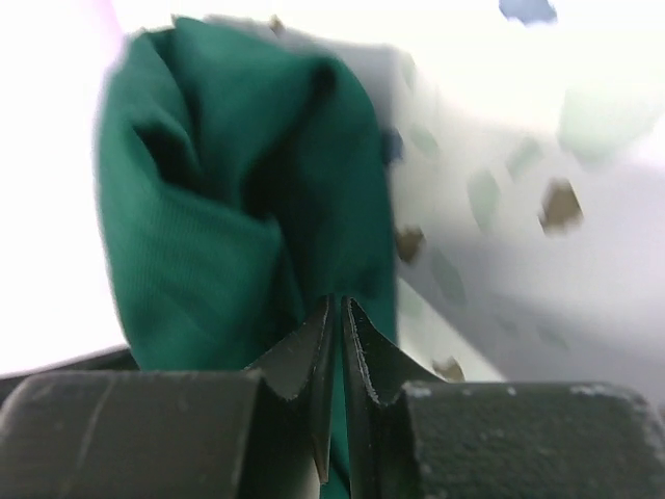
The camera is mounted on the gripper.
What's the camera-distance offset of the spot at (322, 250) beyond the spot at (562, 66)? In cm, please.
It's 6.5 cm deeper.
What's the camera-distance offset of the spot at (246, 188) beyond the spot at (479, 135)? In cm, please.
It's 2.6 cm deeper.
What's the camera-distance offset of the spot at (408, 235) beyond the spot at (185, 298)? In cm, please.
It's 3.7 cm deeper.
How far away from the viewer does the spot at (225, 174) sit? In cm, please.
Depth: 12.1 cm.
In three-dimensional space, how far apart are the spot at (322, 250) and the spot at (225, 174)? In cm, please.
4.1 cm or so.
